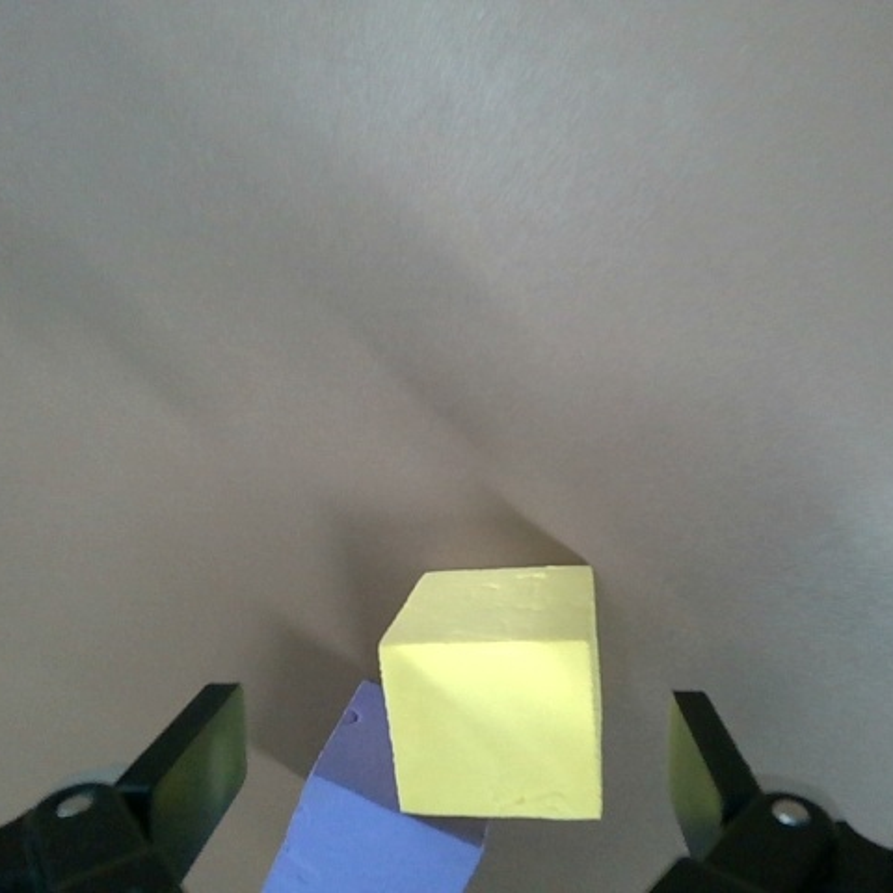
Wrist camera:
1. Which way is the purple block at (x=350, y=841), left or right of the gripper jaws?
Left
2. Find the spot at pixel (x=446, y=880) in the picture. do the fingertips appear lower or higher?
Higher
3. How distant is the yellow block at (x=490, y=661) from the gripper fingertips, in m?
0.05 meters
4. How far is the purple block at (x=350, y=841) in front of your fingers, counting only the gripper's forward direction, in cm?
6 centimeters
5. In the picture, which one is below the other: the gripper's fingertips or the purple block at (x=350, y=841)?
The purple block at (x=350, y=841)
